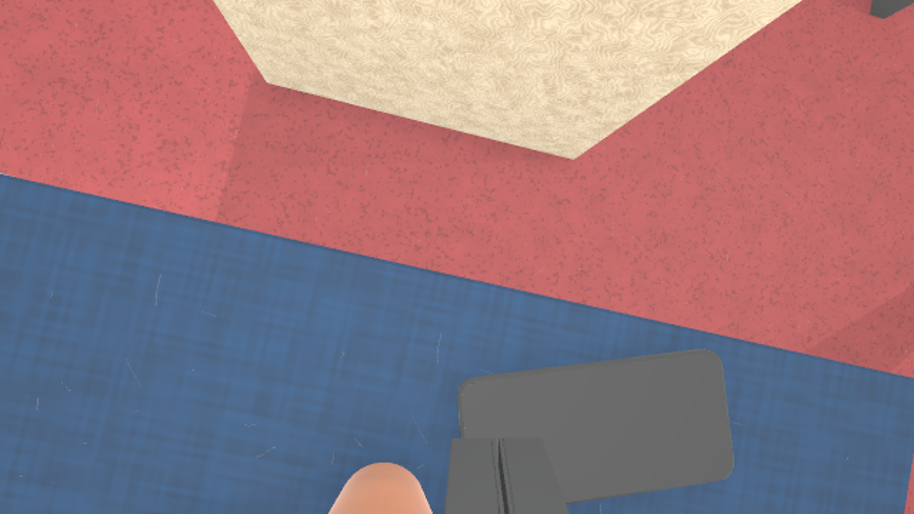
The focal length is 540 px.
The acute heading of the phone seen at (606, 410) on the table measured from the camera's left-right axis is 6°.
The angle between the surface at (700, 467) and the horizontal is 0°.
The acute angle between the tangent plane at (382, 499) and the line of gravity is 6°.
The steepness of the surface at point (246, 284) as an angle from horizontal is 0°.
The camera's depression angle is 83°.
